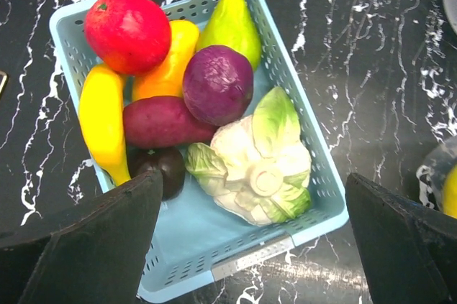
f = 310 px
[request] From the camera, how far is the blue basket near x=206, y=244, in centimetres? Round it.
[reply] 36 centimetres
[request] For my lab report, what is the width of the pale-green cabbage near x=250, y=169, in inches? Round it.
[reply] 4 inches
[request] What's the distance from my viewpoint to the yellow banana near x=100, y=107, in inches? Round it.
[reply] 11 inches
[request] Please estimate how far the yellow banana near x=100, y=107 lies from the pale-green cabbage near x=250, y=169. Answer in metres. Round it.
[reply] 0.14 metres
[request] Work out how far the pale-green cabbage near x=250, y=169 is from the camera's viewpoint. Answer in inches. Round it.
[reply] 12 inches
